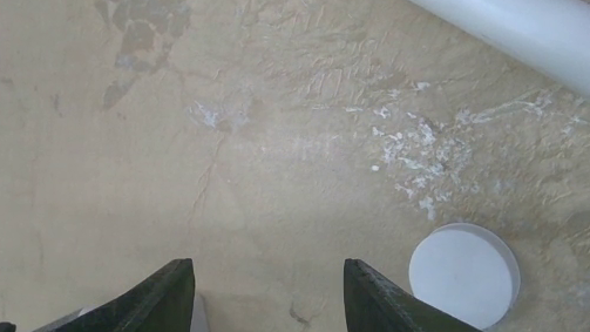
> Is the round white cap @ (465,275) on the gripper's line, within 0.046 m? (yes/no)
No.
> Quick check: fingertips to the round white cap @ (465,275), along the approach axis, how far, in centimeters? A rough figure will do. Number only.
2
